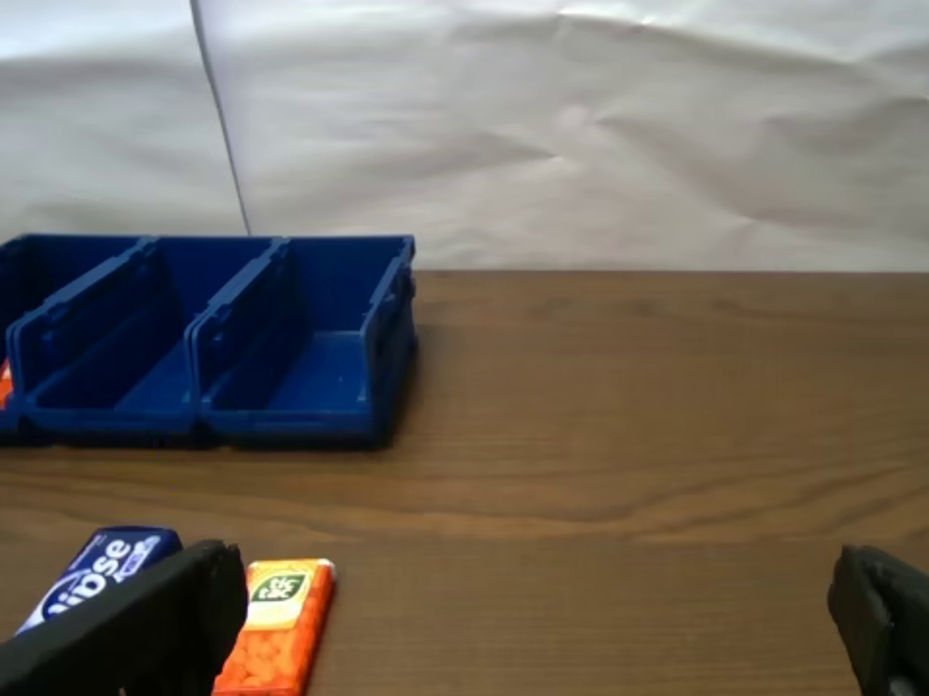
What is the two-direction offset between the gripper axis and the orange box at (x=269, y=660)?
Left: 4.3 in, then down: 5.8 in
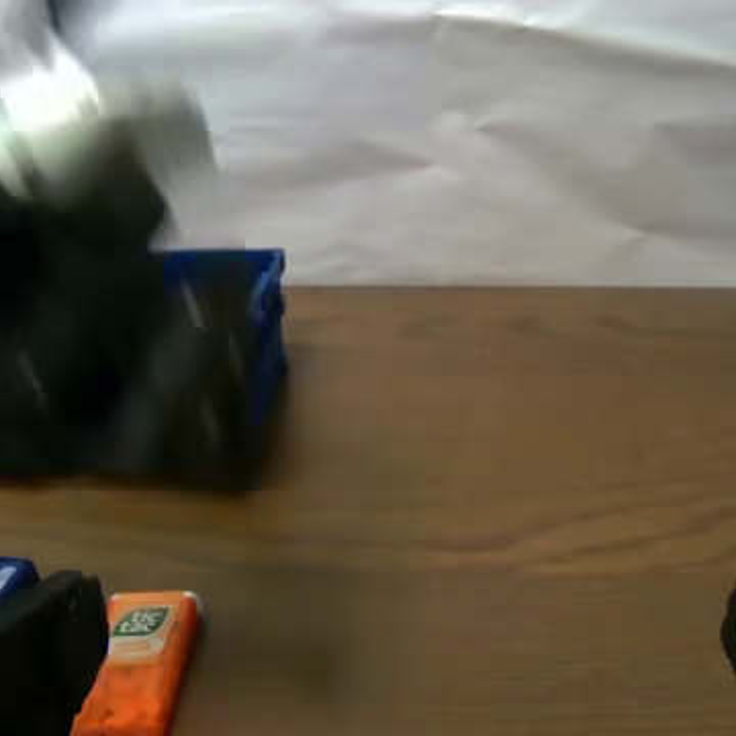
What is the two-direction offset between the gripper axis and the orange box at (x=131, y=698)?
Left: 4.2 in, then down: 5.7 in
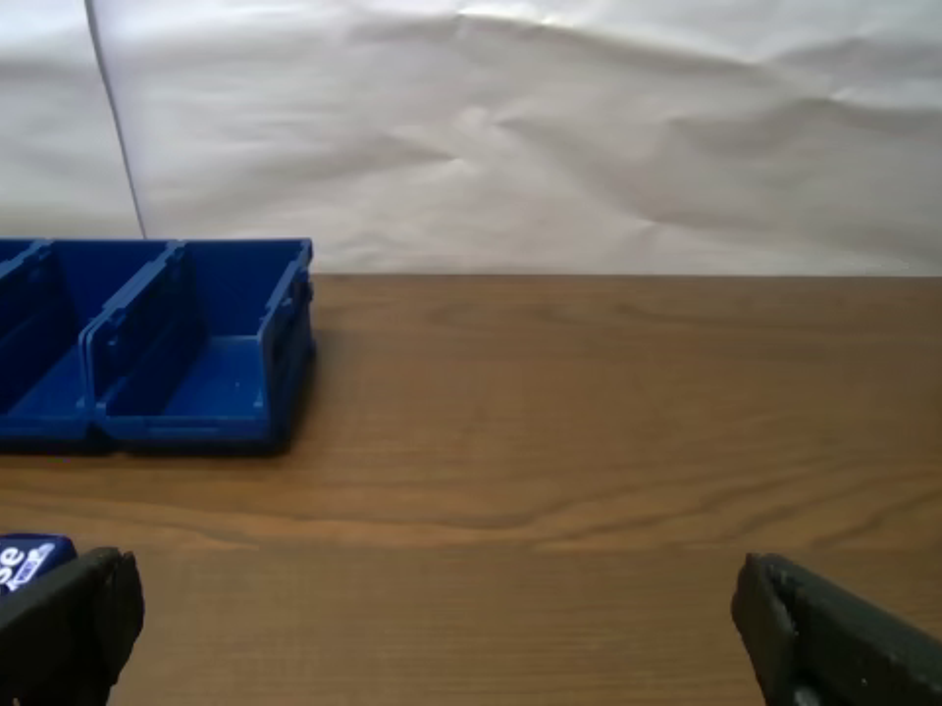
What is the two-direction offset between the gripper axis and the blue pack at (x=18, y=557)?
Left: 7.3 in, then down: 5.1 in
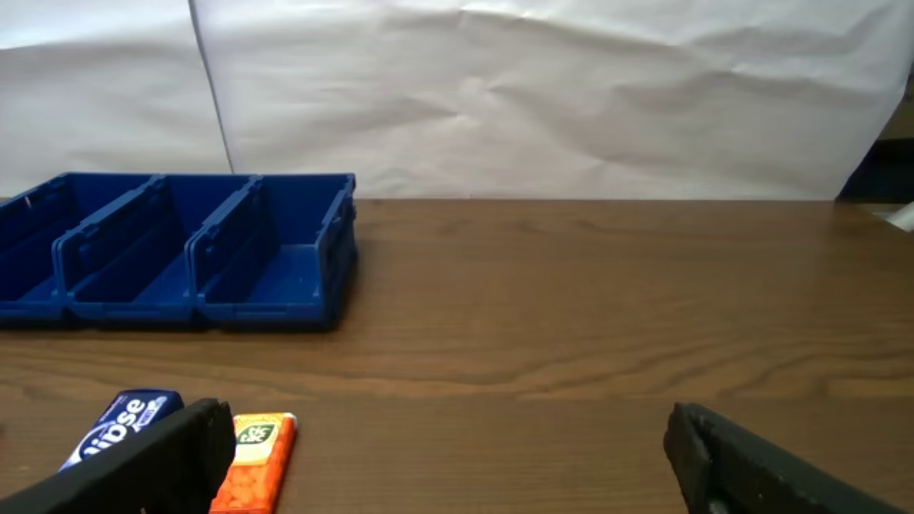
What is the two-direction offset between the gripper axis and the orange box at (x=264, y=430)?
Left: 4.5 in, then down: 5.6 in
